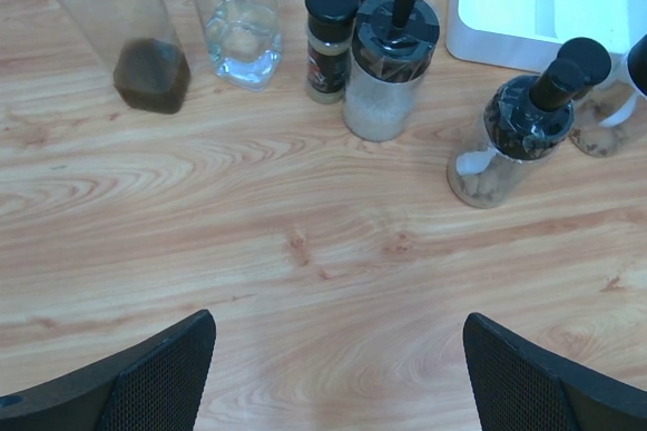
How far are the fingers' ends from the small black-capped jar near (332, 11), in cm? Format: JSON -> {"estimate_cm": 26.2}
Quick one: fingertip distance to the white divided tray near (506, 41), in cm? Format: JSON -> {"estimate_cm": 37.6}
